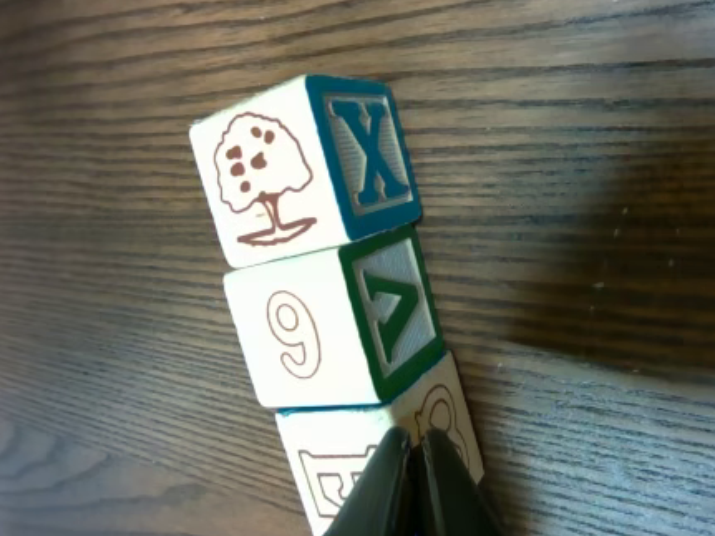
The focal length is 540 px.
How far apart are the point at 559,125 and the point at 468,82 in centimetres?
2.0

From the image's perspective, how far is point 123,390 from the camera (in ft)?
0.645

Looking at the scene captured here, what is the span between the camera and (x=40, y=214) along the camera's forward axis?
0.198 metres

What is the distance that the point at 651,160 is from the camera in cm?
9.0

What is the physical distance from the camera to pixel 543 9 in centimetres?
9.4

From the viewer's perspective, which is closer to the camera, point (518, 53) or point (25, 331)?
point (518, 53)

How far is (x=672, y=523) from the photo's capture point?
103mm

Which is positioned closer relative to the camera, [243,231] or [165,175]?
[243,231]

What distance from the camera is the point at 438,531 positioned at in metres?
0.060

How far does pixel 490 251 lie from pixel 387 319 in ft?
0.088

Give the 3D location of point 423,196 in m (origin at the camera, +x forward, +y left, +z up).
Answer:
(0.116, -0.015, 0.016)

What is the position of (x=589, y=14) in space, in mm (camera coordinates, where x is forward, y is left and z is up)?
(90, -41, 45)

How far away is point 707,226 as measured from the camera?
0.088 metres

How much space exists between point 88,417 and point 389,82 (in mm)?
174

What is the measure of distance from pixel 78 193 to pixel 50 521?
0.519 ft

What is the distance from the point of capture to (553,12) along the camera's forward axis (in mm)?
93

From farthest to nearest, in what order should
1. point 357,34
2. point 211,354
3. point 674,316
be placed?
point 211,354 → point 357,34 → point 674,316

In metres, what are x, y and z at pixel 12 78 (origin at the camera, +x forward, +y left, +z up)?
(0.189, 0.113, 0.063)

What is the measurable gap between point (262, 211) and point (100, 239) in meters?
0.106

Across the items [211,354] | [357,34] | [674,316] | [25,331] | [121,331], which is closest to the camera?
[674,316]

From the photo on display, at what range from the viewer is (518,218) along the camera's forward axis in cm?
10.6

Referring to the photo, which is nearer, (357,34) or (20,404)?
(357,34)

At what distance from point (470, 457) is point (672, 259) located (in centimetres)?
6.1
